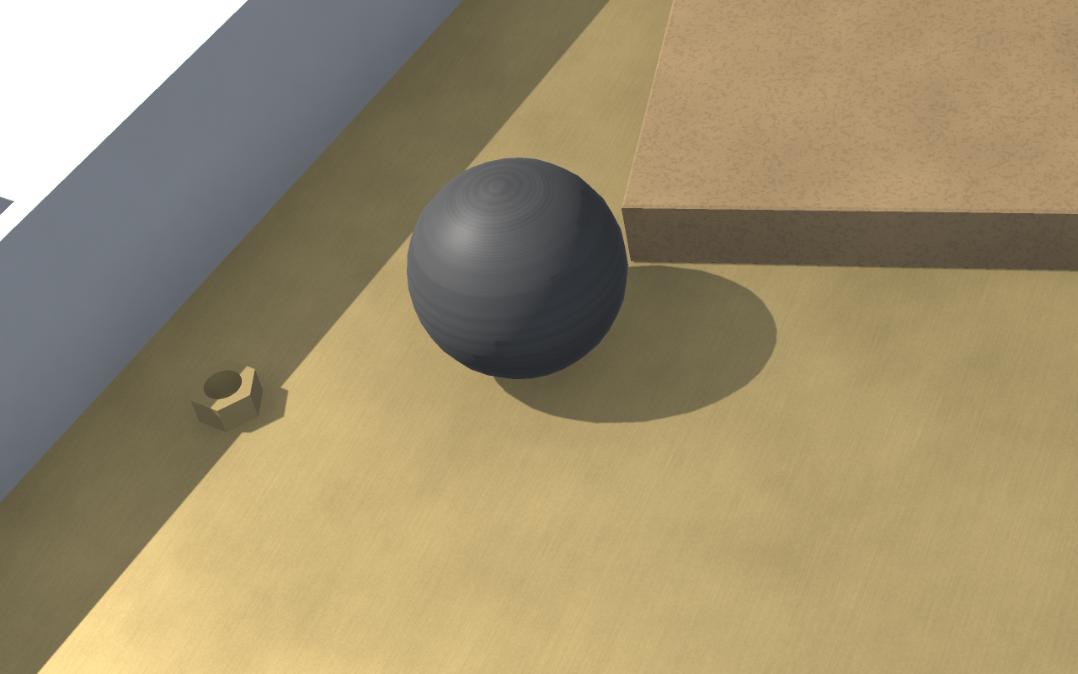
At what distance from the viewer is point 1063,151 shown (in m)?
0.599

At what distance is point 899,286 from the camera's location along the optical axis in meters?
0.605

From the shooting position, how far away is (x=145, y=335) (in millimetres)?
641

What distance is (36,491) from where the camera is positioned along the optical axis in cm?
60.3

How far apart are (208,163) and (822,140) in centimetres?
20.1

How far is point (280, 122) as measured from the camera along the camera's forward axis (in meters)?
0.673

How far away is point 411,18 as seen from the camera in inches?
28.50

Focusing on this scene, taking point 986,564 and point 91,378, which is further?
point 91,378

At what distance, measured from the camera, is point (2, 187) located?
71.0 cm

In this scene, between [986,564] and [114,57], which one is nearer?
[986,564]

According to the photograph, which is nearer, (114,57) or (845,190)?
(845,190)

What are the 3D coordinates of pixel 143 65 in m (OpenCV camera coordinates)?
(-0.152, -0.104, 0.750)

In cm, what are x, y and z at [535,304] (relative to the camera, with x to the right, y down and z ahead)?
(-0.1, -0.9, 55.8)

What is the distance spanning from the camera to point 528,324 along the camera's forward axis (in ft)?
1.840

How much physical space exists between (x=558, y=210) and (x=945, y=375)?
12.5 cm

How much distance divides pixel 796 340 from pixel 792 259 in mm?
33

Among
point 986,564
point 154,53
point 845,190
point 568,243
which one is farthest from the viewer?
point 154,53

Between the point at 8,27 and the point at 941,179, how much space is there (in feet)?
1.284

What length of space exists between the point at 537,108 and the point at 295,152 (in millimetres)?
88

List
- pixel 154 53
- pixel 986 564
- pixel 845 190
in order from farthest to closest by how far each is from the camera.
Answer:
pixel 154 53 → pixel 845 190 → pixel 986 564

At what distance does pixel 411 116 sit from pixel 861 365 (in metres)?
0.207

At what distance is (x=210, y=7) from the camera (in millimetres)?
770

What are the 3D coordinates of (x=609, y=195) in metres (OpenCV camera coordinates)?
(0.024, -0.048, 0.657)
